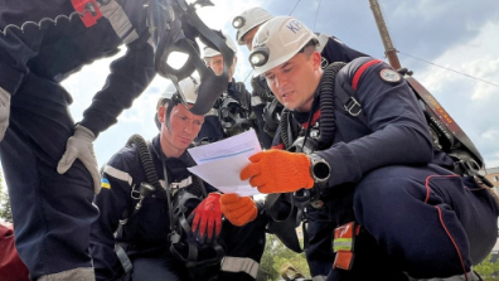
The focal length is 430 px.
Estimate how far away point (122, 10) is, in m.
1.190
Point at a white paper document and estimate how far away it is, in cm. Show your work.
Pixel: (226, 163)
Edge pixels: (198, 175), (260, 145)
Size in the image = √((260 - 198)² + (175 - 145)²) = 69 px
Actual size ≈ 18.4 cm
Depth = focal length × actual size / size in the image = 430 × 18.4 / 69 = 114.7 cm
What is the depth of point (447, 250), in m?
1.028
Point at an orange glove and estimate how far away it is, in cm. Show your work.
Pixel: (279, 172)
Edge pixels: (241, 172), (310, 173)
Size in the image = √((310 - 241)² + (173 - 172)²) = 69 px
Actual size ≈ 18.4 cm
Depth = focal length × actual size / size in the image = 430 × 18.4 / 69 = 114.7 cm
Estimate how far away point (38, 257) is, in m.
1.077
